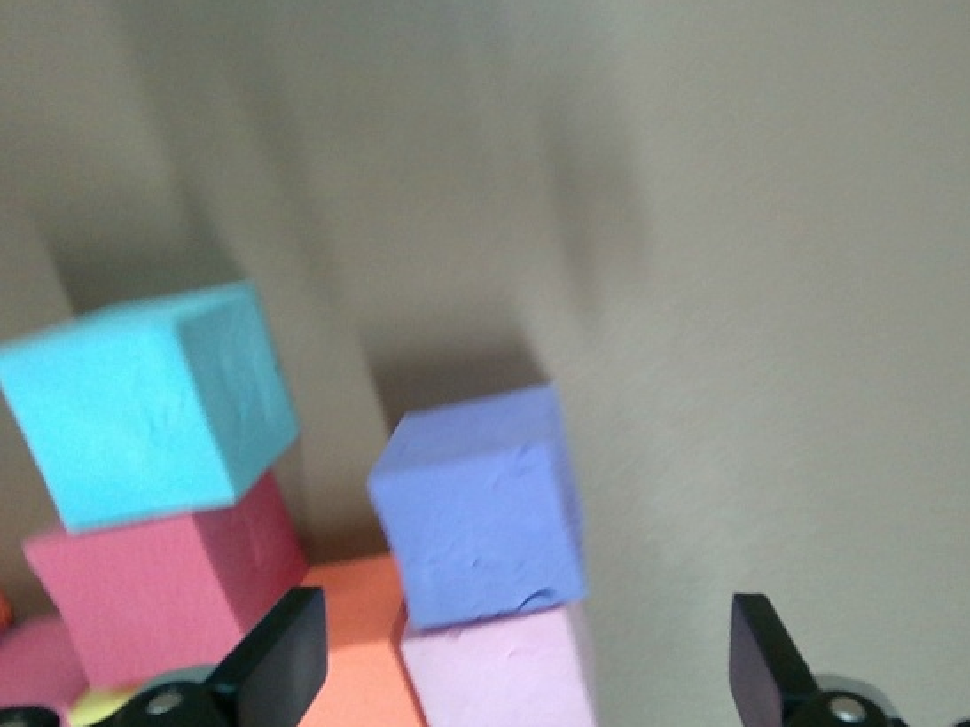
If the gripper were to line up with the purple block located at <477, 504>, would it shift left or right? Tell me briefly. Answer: Going by the photo, left.
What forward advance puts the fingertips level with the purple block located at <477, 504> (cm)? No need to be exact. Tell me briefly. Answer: 6 cm forward.
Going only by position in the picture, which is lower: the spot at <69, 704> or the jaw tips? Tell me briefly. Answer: The spot at <69, 704> is lower in the picture.
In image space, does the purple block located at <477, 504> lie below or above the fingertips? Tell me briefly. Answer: The purple block located at <477, 504> appears above the fingertips in the image.
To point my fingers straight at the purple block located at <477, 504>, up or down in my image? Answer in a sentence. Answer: I'd say up.
